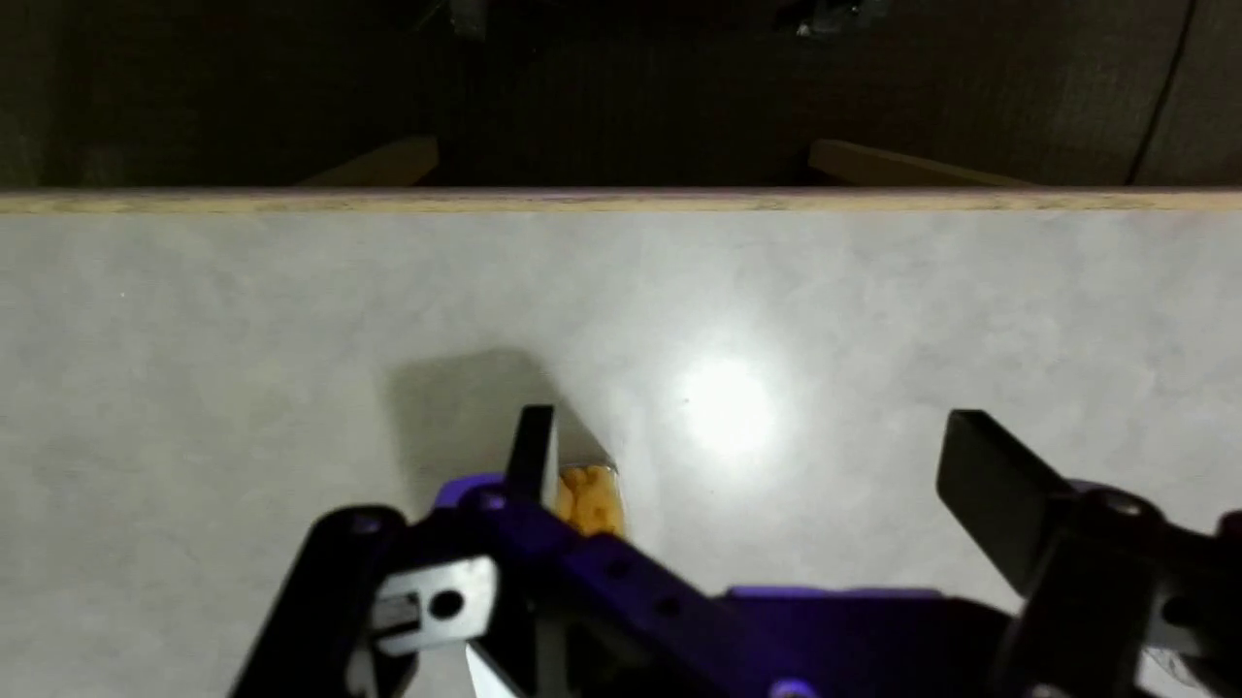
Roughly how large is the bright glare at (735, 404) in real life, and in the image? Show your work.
Physical span ≈ 6.1 cm
Edges: (688, 413), (769, 398)
Span in pixels = √((769 - 688)² + (413 - 398)²) = 82 px
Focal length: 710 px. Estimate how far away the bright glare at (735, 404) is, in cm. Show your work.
Distance from the camera = focal length · physical span / span in pixels = 710 · 6.1 / 82 = 52.8 cm
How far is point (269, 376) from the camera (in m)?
0.486
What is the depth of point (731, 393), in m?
0.520
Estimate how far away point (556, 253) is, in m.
0.471
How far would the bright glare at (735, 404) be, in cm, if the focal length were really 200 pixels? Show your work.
Distance from the camera = focal length · physical span / span in pixels = 200 · 6.1 / 82 = 14.9 cm
